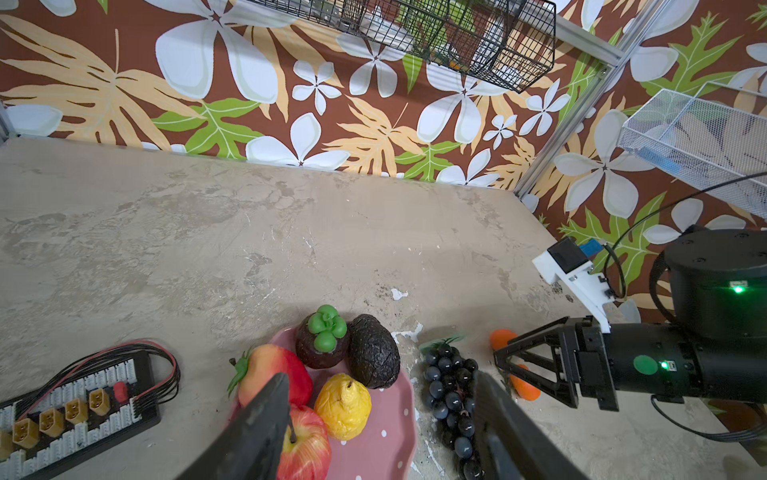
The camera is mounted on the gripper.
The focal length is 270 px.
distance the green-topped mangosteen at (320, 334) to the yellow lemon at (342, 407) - 6.9 cm.
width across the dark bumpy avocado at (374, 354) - 5.7 cm.
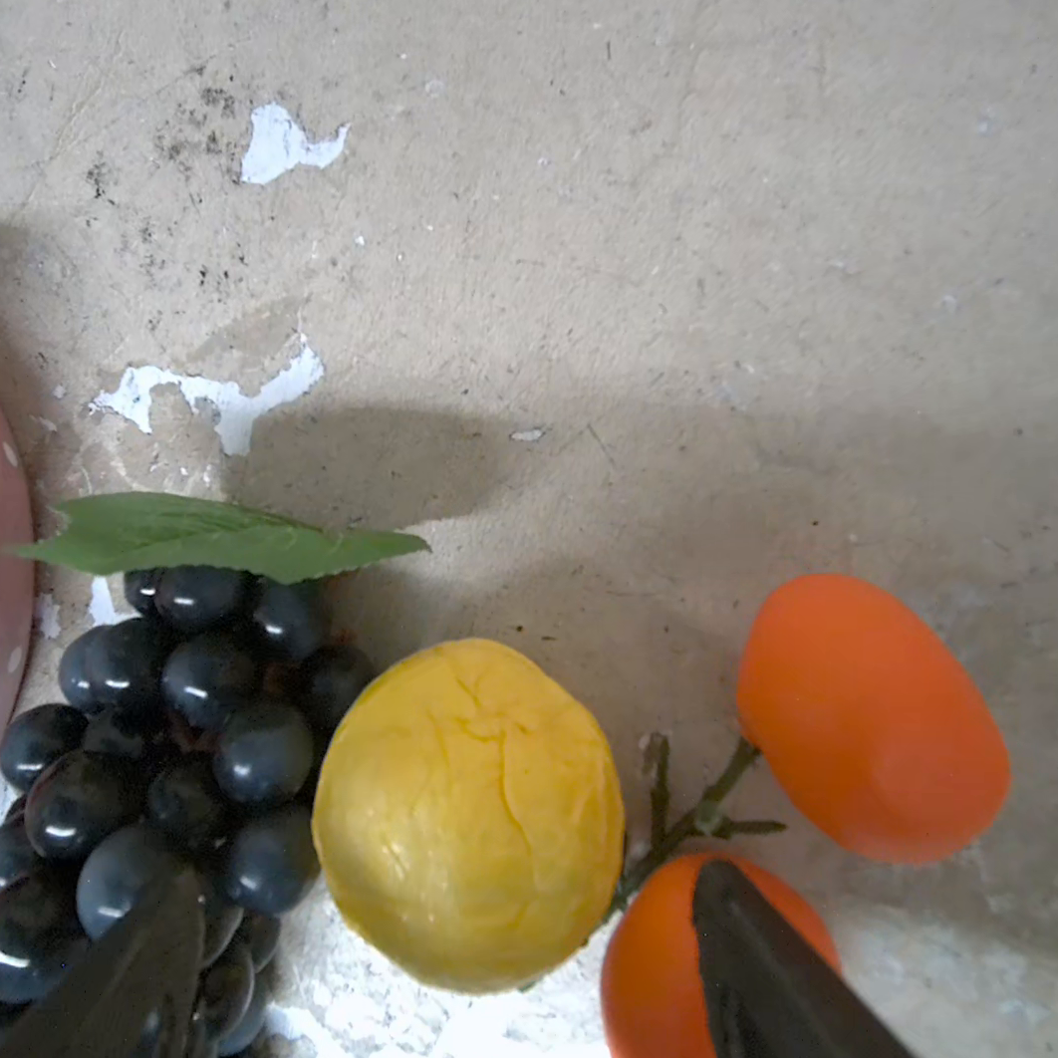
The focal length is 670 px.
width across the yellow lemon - 5.1 cm.
